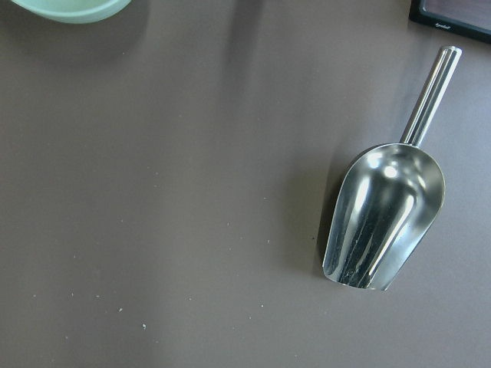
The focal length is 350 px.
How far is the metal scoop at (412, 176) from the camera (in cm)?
33.0
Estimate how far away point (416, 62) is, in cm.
36.8
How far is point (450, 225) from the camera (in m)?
0.375
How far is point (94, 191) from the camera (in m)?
0.328
